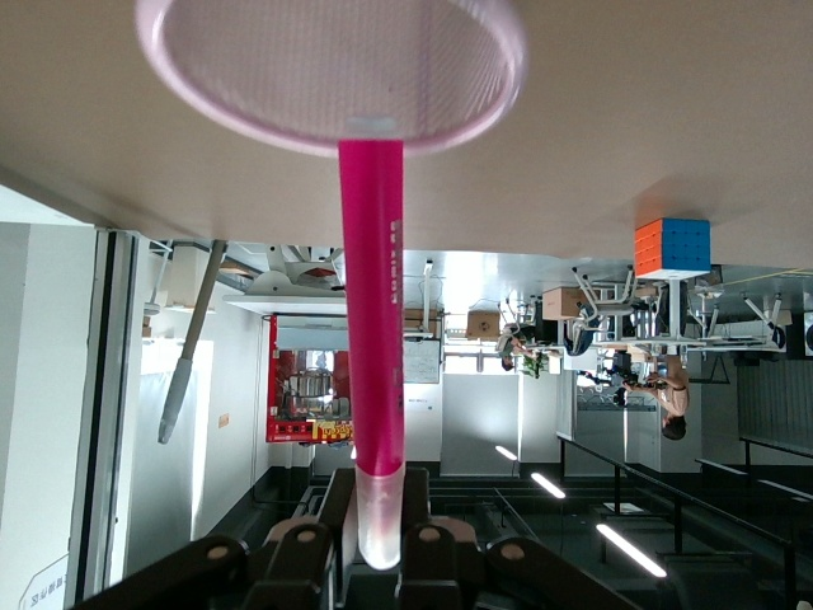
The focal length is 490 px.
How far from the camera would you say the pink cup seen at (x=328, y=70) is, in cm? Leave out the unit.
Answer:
12.2
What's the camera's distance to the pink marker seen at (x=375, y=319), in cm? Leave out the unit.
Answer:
11.4
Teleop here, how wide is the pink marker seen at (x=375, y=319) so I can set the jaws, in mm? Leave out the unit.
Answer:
13
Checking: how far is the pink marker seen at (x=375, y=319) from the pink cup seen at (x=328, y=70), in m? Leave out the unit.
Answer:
0.064
